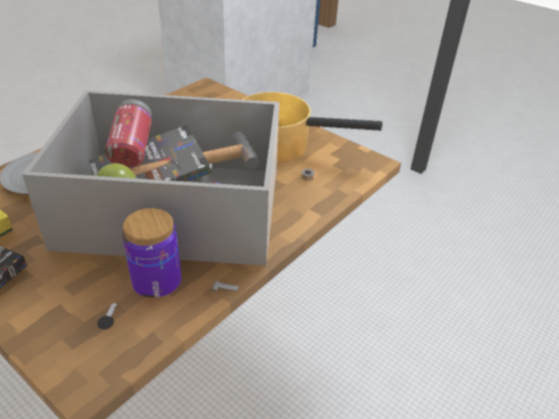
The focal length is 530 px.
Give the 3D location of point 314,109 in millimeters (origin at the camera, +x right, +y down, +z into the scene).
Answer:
(191, -549, 2885)

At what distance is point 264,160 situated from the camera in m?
1.157

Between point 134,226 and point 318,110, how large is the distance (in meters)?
2.183

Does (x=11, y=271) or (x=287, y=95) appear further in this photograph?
(x=287, y=95)

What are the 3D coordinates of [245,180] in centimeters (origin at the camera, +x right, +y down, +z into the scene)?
(-7.4, -6.4, 114.4)

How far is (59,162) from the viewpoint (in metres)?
0.963

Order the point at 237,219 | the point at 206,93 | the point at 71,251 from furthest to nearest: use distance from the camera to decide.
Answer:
the point at 206,93, the point at 71,251, the point at 237,219

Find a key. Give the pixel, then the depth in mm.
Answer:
(106, 319), 838 mm

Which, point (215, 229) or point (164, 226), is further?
point (215, 229)

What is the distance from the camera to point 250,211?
0.872 m

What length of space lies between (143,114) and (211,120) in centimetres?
15.2

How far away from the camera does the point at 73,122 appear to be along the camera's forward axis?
39.96 inches

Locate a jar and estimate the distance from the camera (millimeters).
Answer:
(151,252), 809 millimeters

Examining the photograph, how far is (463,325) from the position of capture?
176.5cm

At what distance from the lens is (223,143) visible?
1.134m

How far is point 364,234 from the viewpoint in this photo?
210.1cm

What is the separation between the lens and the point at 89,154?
1.104 m

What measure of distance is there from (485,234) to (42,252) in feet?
5.658

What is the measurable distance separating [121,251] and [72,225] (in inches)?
3.76
